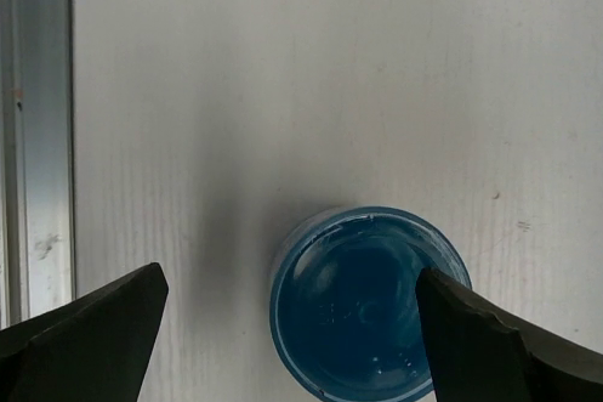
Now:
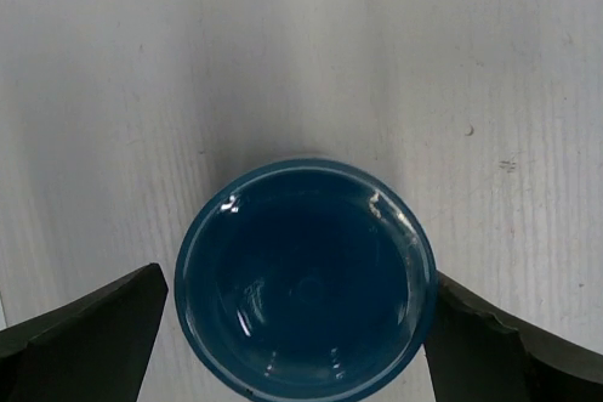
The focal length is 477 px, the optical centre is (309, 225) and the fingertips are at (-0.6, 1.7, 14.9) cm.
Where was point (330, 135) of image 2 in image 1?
[384, 188]
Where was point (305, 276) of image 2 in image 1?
[368, 300]
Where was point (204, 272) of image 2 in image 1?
[292, 292]
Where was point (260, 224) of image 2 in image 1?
[336, 257]
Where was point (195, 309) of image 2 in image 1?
[283, 321]
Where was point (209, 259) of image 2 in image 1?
[297, 282]
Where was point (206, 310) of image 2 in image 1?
[291, 322]
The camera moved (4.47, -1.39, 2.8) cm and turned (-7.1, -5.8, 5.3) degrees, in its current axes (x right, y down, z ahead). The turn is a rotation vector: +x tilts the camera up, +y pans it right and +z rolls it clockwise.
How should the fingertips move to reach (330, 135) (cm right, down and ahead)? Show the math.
Same point in image 1: (384, 188)
Lens distortion: small
With the camera's turn undone = (384, 188) rotated by (7.1, 5.8, -5.3) degrees = (430, 117)
Parallax in x = 430 - 330 = 100 px
Pixels from centre = 430 - 309 = 121 px
Depth = (focal length * move right - pixels from centre * move ahead) / parallax = (477 * 4.47 - 121 * 2.8) / 100 = (2132.19 - 338.8) / 100 = 1793.39 / 100 = 17.9 cm
Right of the camera = (x - centre x) * depth / focal length = (330 - 309) * 17.9 / 477 = 0.8 cm
Down from the camera = (y - centre y) * depth / focal length = (135 - 225) * 17.9 / 477 = -3.4 cm
From the fingertips = (right, down, depth) - fingertips = (0.8, -3.4, 17.9) - (-0.6, 1.7, 14.9) = (1.4, -5.1, 3.0) cm
Between the fingers? no
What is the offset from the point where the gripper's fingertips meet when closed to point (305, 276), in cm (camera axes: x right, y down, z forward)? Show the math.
Same point in image 1: (368, 300)
Lens distortion: small
With the camera's turn undone = (368, 300) rotated by (7.1, 5.8, -5.3) degrees = (421, 233)
Parallax in x = 421 - 305 = 116 px
Pixels from centre = 421 - 309 = 112 px
Depth = (focal length * move right - pixels from centre * move ahead) / parallax = (477 * 4.47 - 112 * 2.8) / 116 = (2132.19 - 313.6) / 116 = 1818.59 / 116 = 15.7 cm
Right of the camera = (x - centre x) * depth / focal length = (305 - 309) * 15.7 / 477 = -0.1 cm
Down from the camera = (y - centre y) * depth / focal length = (276 - 225) * 15.7 / 477 = 1.7 cm
From the fingertips = (right, down, depth) - fingertips = (-0.1, 1.7, 15.7) - (-0.6, 1.7, 14.9) = (0.5, 0.0, 0.8) cm
Between the fingers? yes
